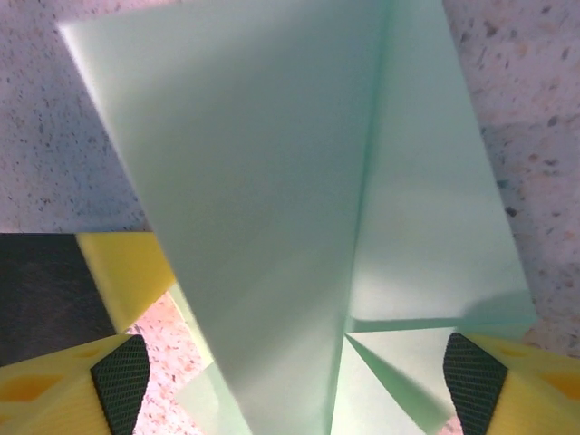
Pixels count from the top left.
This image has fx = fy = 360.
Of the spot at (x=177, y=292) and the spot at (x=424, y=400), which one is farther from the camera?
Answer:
the spot at (x=177, y=292)
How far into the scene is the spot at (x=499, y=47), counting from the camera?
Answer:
about 0.085m
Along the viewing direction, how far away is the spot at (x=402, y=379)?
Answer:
about 0.111m
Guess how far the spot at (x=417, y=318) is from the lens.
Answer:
about 0.105m
